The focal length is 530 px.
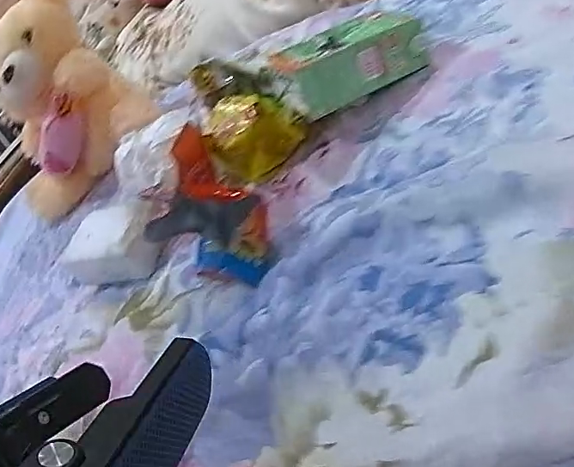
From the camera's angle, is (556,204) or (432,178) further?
(432,178)

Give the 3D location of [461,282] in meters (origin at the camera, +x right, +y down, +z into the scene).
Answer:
(0.063, 0.018, 0.185)

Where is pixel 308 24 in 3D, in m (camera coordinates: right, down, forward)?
(0.015, -0.183, 0.442)

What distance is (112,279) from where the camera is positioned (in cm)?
35.1

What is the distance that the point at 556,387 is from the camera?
0.443 ft

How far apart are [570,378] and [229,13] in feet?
2.263

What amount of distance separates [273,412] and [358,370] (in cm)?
3.9

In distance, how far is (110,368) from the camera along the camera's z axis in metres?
0.293

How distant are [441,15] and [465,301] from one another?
23.4 cm

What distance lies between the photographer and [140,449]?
0.088m

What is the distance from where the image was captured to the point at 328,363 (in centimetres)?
19.9

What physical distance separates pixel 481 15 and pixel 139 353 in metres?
0.290

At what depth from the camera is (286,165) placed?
1.043 feet

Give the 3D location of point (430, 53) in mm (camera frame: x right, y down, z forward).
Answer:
(86, -111, 304)

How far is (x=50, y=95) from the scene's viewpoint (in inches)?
18.09

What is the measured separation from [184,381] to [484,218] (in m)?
0.137

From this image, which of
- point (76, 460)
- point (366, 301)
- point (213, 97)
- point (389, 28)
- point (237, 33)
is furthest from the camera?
point (237, 33)

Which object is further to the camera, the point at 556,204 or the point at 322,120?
the point at 322,120

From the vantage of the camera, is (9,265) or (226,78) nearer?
(226,78)

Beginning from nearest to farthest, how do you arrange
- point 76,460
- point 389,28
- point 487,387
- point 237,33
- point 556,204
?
point 76,460
point 487,387
point 556,204
point 389,28
point 237,33

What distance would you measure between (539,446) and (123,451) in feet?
0.359

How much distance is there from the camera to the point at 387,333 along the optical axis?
0.192 meters

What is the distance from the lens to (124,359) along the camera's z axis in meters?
0.290
